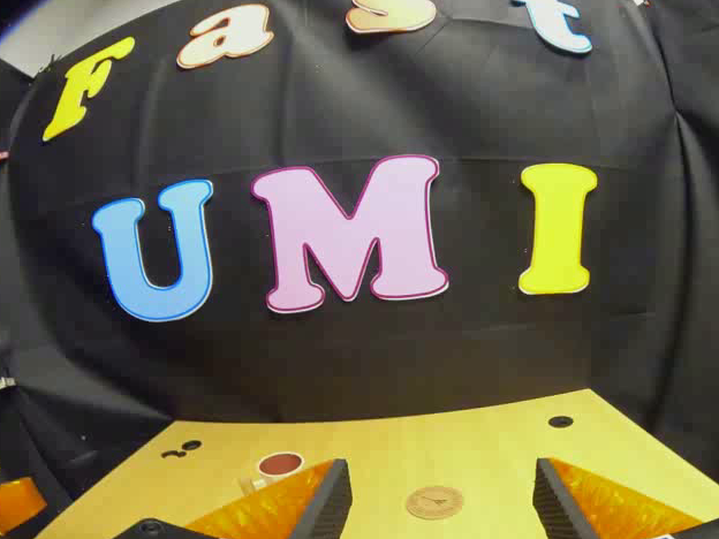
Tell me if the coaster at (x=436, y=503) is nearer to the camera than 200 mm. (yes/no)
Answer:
no
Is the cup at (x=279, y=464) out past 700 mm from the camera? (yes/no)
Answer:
no
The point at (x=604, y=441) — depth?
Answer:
491 mm
